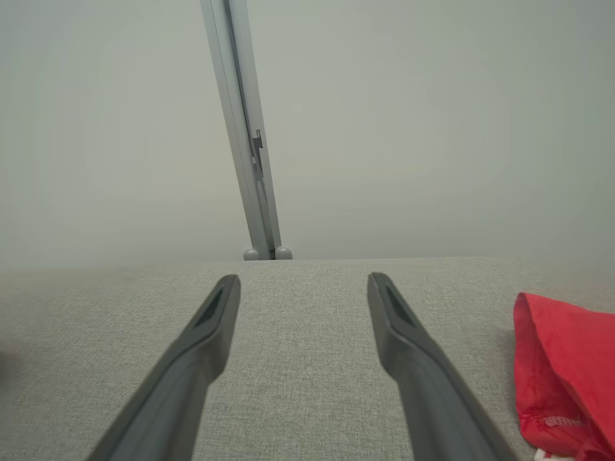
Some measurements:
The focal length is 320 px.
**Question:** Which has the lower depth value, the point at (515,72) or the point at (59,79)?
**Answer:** The point at (515,72)

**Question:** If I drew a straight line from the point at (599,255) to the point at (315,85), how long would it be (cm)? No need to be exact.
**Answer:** 66 centimetres

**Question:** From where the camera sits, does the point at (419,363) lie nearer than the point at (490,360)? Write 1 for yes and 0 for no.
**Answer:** 1

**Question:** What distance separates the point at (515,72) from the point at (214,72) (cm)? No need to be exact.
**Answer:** 51 centimetres

